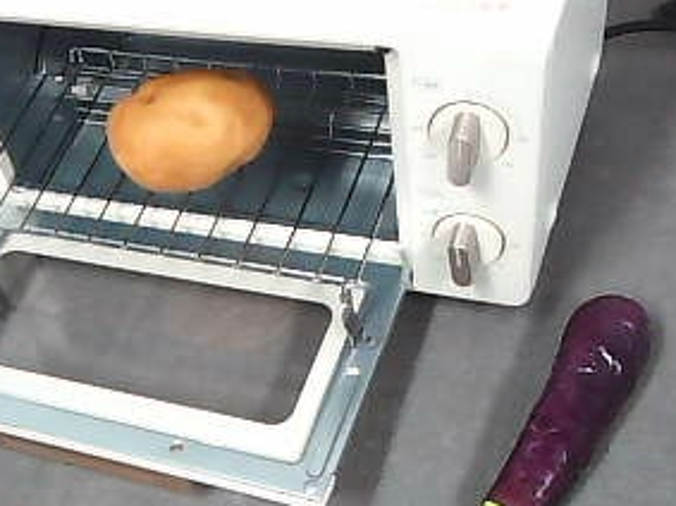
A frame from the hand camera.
Q: To grab the eggplant from the side while staying clear of the orange-brown potato, approach from its right or left side, camera's view?
A: right
Q: Suppose a bug flipped the camera feed horizontally. Would the orange-brown potato then show up to the right or left of the eggplant?
A: right
